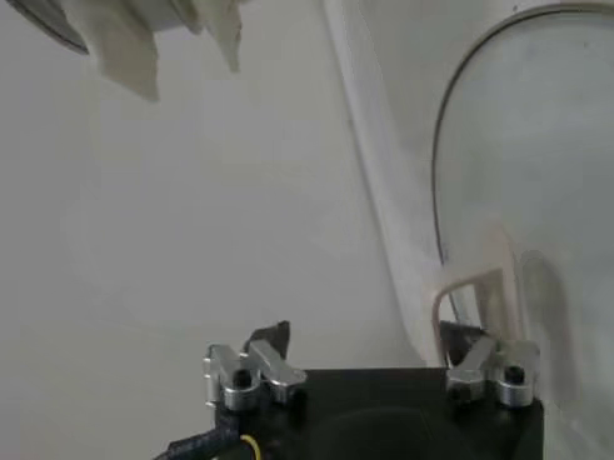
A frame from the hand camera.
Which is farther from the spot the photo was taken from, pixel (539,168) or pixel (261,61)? Pixel (261,61)
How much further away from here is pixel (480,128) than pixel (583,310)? 45 mm
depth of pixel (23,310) 595 mm
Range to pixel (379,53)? 368 mm
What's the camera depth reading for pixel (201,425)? 631 mm
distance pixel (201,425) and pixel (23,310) 297 mm
